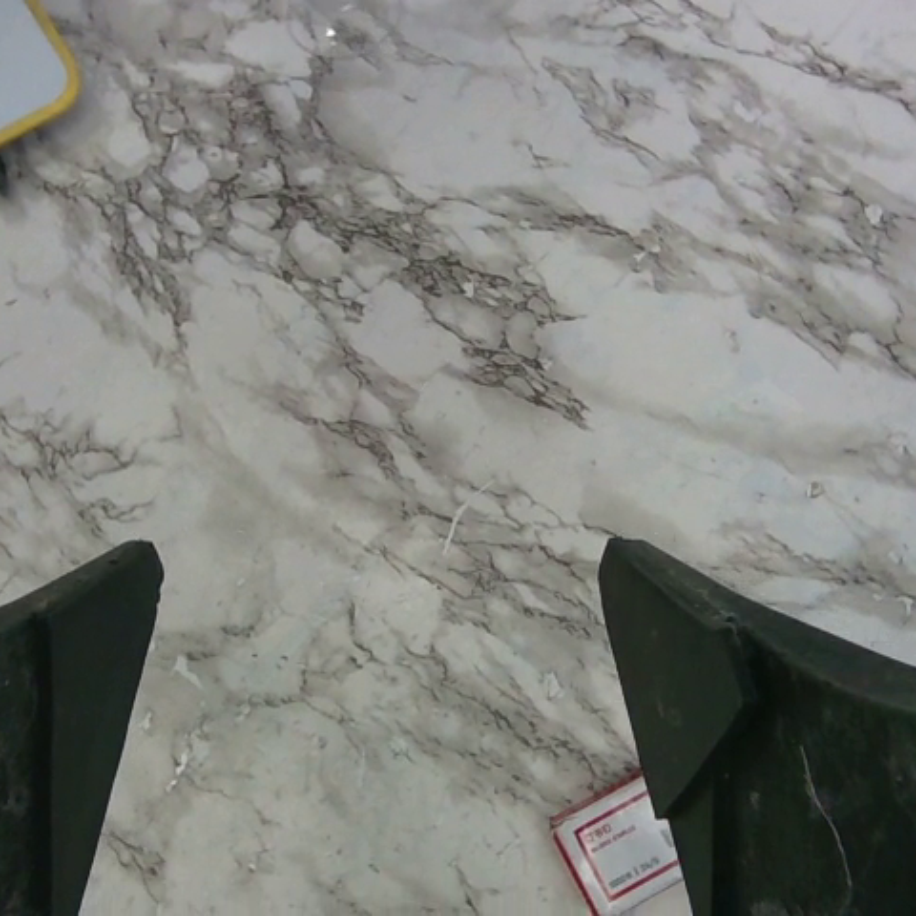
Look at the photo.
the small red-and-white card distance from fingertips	0.197 metres
